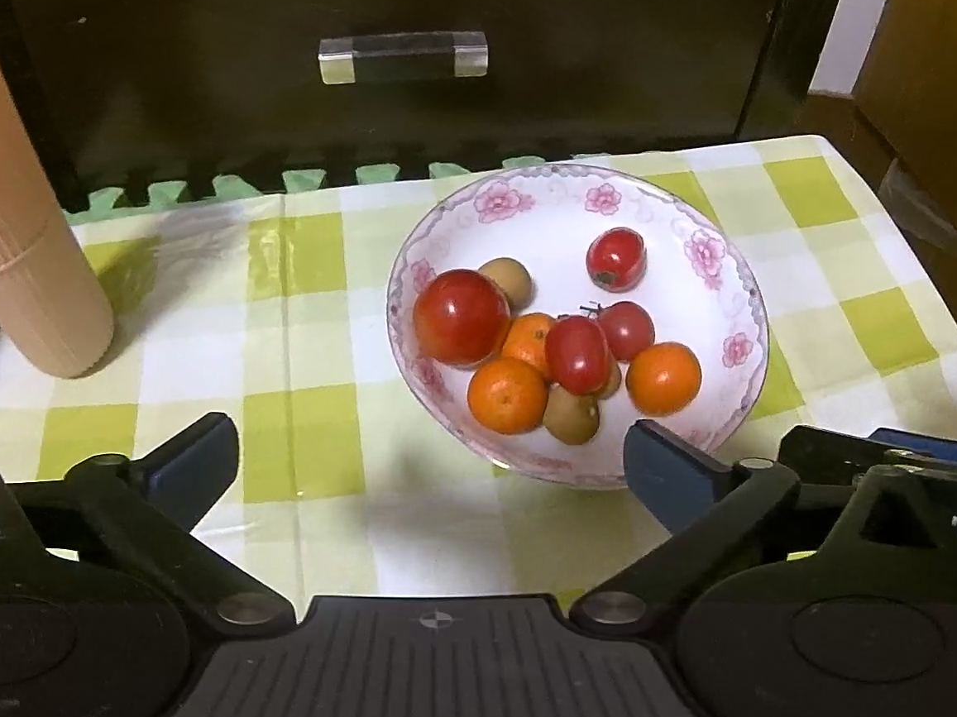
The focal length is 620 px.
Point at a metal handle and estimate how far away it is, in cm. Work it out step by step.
Location: (438, 54)
Opposite edges: (318, 61), (488, 54)
Size in pixels = √((488 − 318)² + (61 − 54)²) = 170 px
Physical size ≈ 8.7 cm
Depth = focal length × physical size / size in pixels = 620 × 8.7 / 170 = 31.7 cm
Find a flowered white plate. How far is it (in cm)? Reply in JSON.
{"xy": [544, 214], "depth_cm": 32.5}
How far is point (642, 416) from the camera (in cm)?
26.0
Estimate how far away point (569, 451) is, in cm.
24.7
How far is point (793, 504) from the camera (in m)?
0.080
